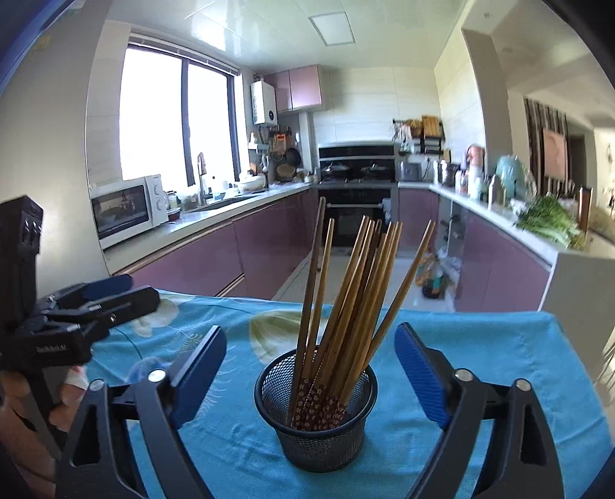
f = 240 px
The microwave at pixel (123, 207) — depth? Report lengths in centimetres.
72.4 centimetres
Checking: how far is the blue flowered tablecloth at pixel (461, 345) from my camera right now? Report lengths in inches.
10.6 inches
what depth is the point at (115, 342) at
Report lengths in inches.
12.7 inches
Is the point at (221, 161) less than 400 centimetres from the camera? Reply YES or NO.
YES
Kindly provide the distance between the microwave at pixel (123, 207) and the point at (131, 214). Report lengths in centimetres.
5.3 centimetres
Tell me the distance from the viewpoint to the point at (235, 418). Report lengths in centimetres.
21.7 centimetres
